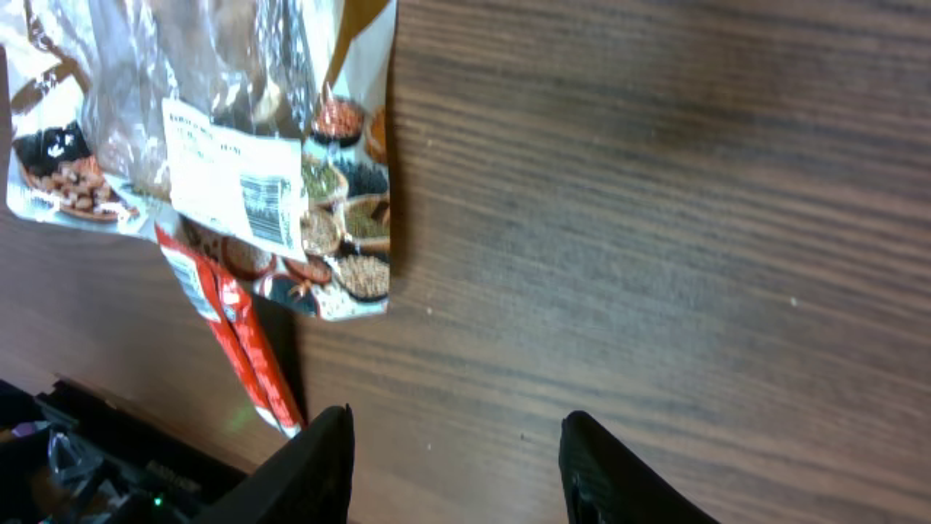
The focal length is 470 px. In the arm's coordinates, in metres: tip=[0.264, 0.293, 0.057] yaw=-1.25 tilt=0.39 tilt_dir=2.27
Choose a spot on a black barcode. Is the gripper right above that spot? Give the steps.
Black barcode: at (259, 188)
Going straight down, the gripper lands at: (538, 269)
Gap right in the image ≈ -0.076 m
Gap up in the image ≈ 0.025 m
Image right, in the arm's axes = (cos(yaw), sin(yaw)) = (cos(-1.25), sin(-1.25)) = (0.315, -0.949)
Image up, in the arm's axes = (-sin(yaw), cos(yaw)) = (0.949, 0.315)
Move = gap right × image right + gap up × image up = -0.076 × (0.315, -0.949) + 0.025 × (0.949, 0.315) = (0.000, 0.080) m
New position = tip + move = (0.264, 0.293) + (0.000, 0.080) = (0.264, 0.373) m
Length of the move = √(0.000² + 0.080²) = 0.080 m
Lined up (within 0.02 m)? 0.080 ≥ 0.02, so no
